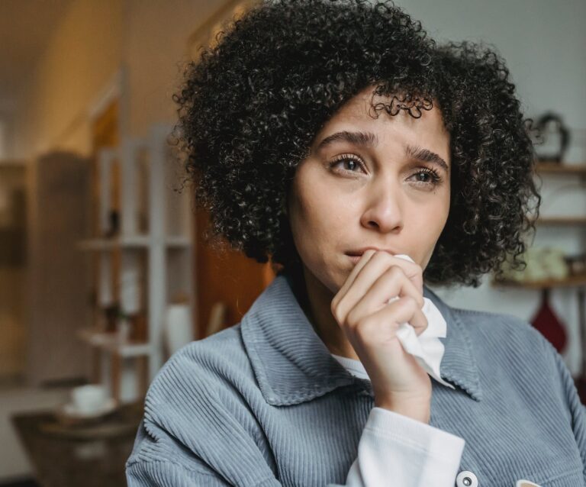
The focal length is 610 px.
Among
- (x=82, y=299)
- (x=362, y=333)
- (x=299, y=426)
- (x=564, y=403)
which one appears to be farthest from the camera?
(x=82, y=299)

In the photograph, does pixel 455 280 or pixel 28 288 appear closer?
pixel 455 280

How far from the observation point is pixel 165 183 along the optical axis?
259 centimetres

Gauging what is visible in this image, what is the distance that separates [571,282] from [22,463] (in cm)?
319

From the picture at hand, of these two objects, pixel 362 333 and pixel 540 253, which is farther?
pixel 540 253

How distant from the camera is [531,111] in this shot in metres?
2.53

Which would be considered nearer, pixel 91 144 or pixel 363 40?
pixel 363 40

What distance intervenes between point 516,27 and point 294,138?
1879mm

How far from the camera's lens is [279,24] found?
889mm

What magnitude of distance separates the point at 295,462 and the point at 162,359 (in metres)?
1.92

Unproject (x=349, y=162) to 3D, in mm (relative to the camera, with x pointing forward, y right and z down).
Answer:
(801, 74, -105)

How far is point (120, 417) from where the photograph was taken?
2053mm

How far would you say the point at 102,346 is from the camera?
303 cm

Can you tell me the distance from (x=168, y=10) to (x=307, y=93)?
2.11 metres

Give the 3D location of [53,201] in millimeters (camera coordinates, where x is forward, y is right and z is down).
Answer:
(4375, -1707, -302)

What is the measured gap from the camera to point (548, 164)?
253 cm

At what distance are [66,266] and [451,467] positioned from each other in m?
4.17

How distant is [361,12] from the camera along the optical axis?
87cm

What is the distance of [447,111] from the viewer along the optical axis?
86 cm

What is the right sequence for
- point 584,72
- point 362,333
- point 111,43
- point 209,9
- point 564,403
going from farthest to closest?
1. point 111,43
2. point 584,72
3. point 209,9
4. point 564,403
5. point 362,333

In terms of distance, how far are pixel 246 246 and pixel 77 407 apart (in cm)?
134

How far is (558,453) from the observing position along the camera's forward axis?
0.87m

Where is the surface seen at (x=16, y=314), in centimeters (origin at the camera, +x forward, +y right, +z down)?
(470, -212, 54)
